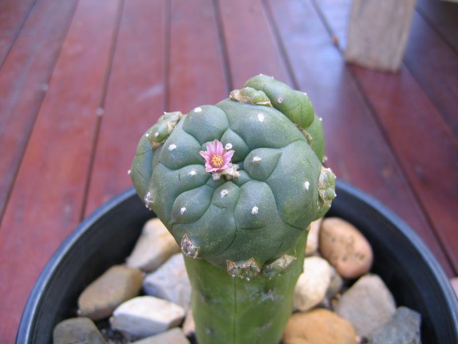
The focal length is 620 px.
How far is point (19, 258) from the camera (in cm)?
46.2
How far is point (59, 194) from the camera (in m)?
0.505
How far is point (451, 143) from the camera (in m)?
0.557
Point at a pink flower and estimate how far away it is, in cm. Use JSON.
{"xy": [216, 157], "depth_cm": 29.7}
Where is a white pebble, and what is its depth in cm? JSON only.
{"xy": [146, 316], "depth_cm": 41.4}
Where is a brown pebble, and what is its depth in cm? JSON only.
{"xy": [345, 247], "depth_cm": 45.2}
